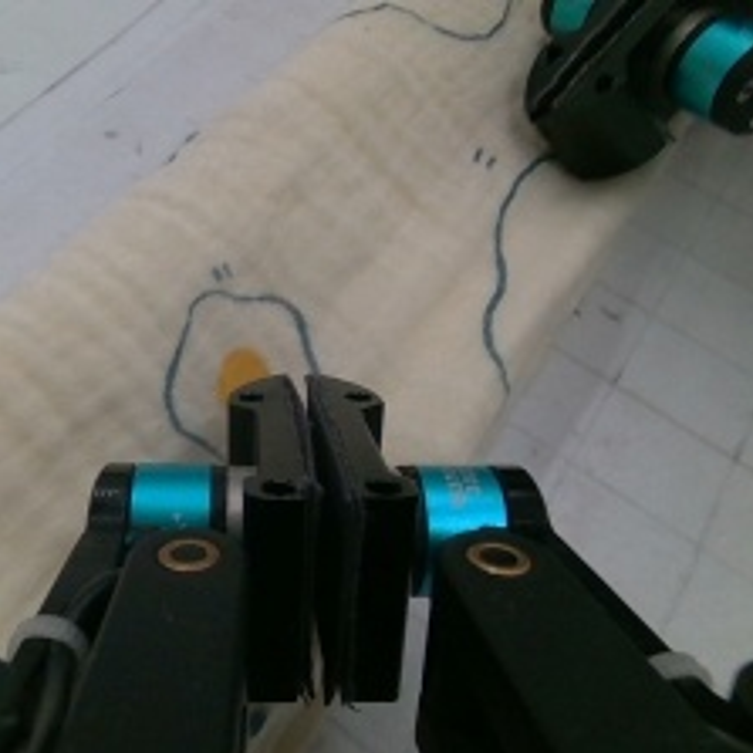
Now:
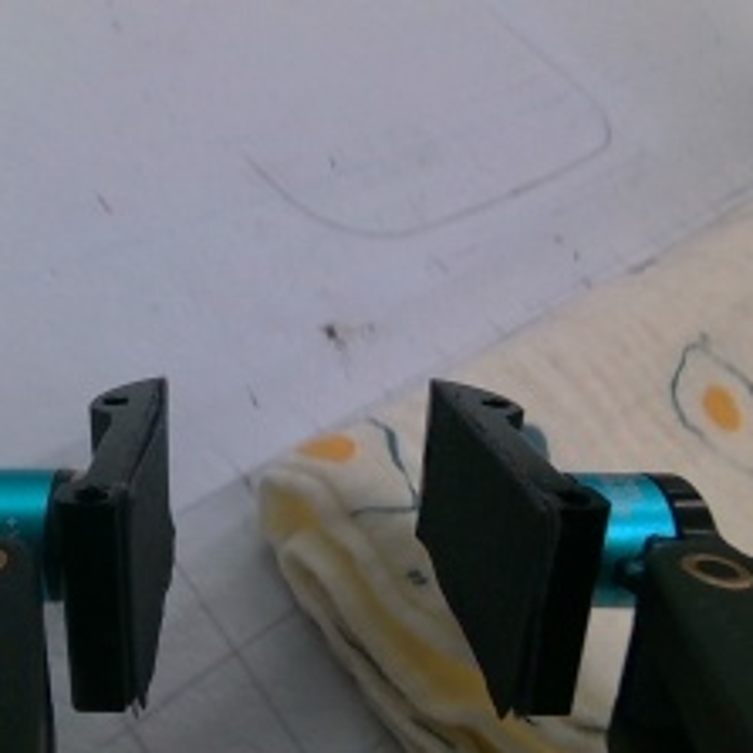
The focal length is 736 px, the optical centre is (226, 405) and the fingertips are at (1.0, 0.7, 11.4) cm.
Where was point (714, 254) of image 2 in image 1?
[257, 110]
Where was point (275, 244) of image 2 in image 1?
out of view
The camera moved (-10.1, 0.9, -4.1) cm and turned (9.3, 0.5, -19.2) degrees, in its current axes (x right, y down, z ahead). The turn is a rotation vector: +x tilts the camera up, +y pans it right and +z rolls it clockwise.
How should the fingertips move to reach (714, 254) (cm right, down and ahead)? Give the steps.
Same point in image 1: (257, 110)
Lens distortion: small
With the camera's turn undone = (257, 110) rotated by (-9.3, -0.5, 19.2) degrees = (321, 263)
Disparity in x = 321 - 714 = -393 px
Pixels from centre = 321 - 226 = 95 px
Depth = (focal length * move right - pixels from centre * move ahead) / disparity = (736 * (-10.1) - 95 * (-4.1)) / (-393) = (-7433.6 - (-389.5)) / (-393) = -7044.1 / (-393) = 17.9 cm
Right of the camera = (x - centre x) * depth / focal length = (714 - 226) * 17.9 / 736 = 11.9 cm
Down from the camera = (y - centre y) * depth / focal length = (254 - 405) * 17.9 / 736 = -3.7 cm
Offset = (right, down, depth) - fingertips = (11.9, -3.7, 17.9) - (1.0, 0.7, 11.4) = (10.9, -4.4, 6.5) cm
Between the fingers? no
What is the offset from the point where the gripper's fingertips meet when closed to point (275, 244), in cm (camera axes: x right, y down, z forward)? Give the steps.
Same point in image 1: out of view, so can't triangulate
Depth by eye: about 16.9 cm
Right of the camera = (x - centre x) * depth / focal length = (275 - 226) * 16.9 / 736 = 1.1 cm
Down from the camera = (y - centre y) * depth / focal length = (244 - 405) * 16.9 / 736 = -3.7 cm
Offset = (right, down, depth) - fingertips = (1.1, -3.7, 16.9) - (1.0, 0.7, 11.4) = (0.1, -4.4, 5.5) cm
Between the fingers? no
